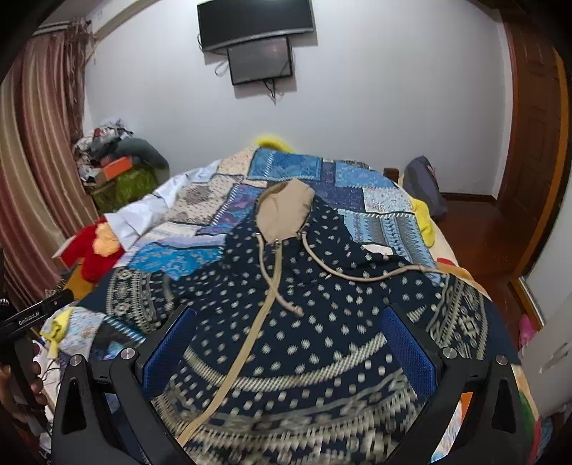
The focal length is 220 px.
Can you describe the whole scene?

A dark patterned garment with a hood and pale trim is spread out over a bed with a blue patchwork cover. Two dark rectangular panels hang on the wall behind, with a curtain and a pile of things to the left and a doorway to the right. Black gripper fingers with blue pads reach in from the bottom of the picture.

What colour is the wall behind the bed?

The wall behind the bed is white.

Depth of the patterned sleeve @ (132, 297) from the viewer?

Around 0.373 m

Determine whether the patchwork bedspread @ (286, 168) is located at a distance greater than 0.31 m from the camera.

Yes

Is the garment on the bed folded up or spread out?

Spread out

